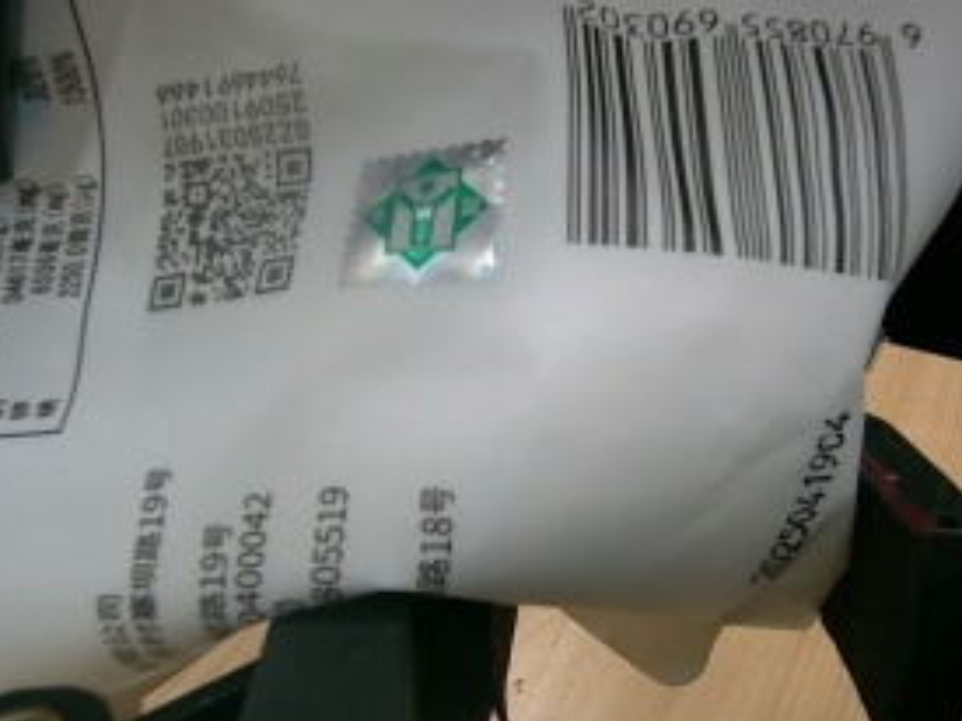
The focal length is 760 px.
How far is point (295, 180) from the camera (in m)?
0.07
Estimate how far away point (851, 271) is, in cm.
6.7
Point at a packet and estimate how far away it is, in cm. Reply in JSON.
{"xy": [393, 313], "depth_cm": 6.8}
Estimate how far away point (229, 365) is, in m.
0.07
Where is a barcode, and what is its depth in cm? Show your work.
Pixel: (732, 131)
Endpoints: (567, 127), (905, 161)
Size in the image = √((905 − 567)² + (161 − 127)²) = 340 px
Actual size ≈ 3.0 cm
Depth = focal length × actual size ÷ size in the image = 760 × 3.0 ÷ 340 = 6.7 cm
